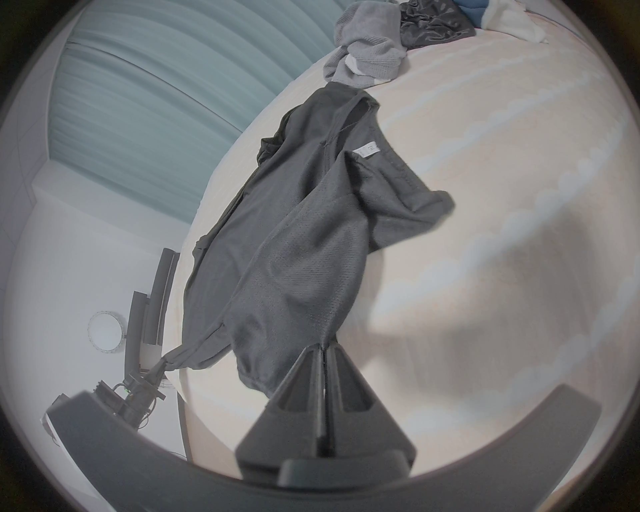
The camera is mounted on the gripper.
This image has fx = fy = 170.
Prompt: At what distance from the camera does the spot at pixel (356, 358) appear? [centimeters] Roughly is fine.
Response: Roughly 10 cm.

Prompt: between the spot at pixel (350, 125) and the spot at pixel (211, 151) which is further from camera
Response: The spot at pixel (211, 151).

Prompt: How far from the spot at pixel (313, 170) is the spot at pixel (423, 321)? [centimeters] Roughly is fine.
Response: Roughly 17 cm.

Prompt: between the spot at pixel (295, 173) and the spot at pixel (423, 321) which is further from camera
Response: The spot at pixel (295, 173).

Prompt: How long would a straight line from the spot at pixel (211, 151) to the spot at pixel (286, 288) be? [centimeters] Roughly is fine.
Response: Roughly 180 cm.

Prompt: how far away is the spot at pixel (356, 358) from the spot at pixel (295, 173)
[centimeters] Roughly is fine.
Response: Roughly 21 cm.

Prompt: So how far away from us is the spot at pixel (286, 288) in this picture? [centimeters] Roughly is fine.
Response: Roughly 12 cm.

